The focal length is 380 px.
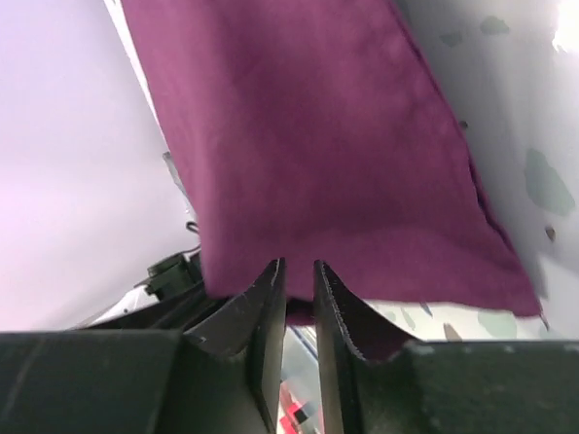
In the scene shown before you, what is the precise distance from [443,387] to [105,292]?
37.26 inches

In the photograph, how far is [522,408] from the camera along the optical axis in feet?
0.10

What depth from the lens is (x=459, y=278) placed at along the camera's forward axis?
15.2 cm

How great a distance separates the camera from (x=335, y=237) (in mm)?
178

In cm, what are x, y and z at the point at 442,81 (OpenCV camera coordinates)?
(5.2, -4.6, 12.8)

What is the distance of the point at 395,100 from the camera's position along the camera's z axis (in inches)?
5.38

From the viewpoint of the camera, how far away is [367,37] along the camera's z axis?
13.4 cm

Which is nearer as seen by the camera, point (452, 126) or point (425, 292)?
point (452, 126)

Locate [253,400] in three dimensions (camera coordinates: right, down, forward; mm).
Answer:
(-8, 42, 87)

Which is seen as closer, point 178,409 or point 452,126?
point 178,409

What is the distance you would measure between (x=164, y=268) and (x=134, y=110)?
327mm

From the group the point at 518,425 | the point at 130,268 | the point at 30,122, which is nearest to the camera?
the point at 518,425

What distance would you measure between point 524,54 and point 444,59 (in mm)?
27

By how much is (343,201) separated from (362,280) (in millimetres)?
39

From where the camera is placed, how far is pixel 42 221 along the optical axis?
718mm

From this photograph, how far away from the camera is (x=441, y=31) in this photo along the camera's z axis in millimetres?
119

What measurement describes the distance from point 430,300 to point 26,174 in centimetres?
72.5

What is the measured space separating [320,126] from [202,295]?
4.33 inches

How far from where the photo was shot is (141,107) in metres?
0.71

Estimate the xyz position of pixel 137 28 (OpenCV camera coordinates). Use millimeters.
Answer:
(-89, -111, 228)

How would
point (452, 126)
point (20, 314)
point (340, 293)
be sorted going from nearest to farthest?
point (340, 293)
point (452, 126)
point (20, 314)

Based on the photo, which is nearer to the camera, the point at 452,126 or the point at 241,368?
the point at 241,368

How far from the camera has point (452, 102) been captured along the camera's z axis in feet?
0.42
